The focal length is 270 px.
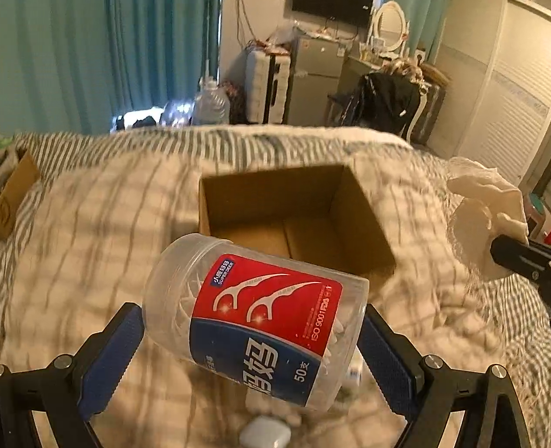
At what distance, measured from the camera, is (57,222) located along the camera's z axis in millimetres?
310

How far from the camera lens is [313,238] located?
428mm

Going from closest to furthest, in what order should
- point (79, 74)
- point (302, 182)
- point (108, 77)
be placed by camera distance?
point (302, 182) < point (79, 74) < point (108, 77)

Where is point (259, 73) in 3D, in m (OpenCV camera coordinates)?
(-0.089, -1.094, 1.732)

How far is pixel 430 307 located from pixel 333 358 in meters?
0.356

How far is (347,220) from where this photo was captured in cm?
39.7

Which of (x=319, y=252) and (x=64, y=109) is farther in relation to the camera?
(x=64, y=109)

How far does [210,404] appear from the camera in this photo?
0.813ft

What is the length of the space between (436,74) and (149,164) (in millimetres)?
2777

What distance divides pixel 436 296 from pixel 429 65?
108.69 inches

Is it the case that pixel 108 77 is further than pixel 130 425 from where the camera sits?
Yes

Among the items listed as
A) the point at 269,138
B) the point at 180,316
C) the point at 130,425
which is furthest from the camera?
the point at 269,138

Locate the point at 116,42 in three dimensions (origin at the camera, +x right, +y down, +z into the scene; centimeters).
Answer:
(-123.2, -150.1, 151.7)

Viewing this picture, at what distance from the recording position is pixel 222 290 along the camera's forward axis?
0.093 m

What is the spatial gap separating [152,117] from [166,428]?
228.3 cm

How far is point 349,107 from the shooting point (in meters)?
1.424

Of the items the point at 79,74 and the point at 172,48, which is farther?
the point at 172,48

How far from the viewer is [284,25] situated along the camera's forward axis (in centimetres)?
180.7

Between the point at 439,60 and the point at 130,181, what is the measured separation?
10.350 feet

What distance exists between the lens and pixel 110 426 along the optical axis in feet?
0.529

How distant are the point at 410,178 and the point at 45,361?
0.698 m

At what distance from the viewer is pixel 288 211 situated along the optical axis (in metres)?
0.437

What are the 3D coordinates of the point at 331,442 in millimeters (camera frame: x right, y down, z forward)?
(62, 211, 194)
